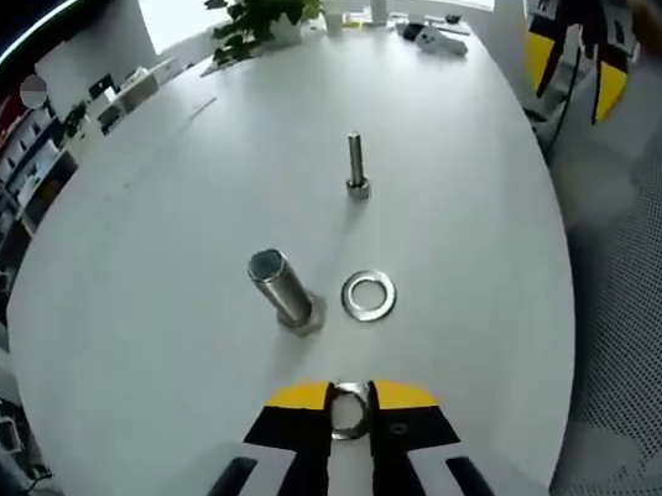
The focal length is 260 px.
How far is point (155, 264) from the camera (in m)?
0.204
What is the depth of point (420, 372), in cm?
14.3
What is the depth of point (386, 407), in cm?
9.1
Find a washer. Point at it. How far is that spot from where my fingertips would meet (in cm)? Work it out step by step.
Where the fingertips would meet: pixel (341, 365), depth ≈ 12.4 cm
Washer: pixel (356, 311), depth ≈ 16.5 cm
Forward = object depth − fingertip depth = 16.5 − 12.4 = 4.1 cm
Right of the fingertips ≈ 0.9 cm
Down from the fingertips ≈ -2.1 cm
Distance = √(forward² + right² + down²) = √(4.1² + 0.9² + (-2.1)²) = 4.7 cm
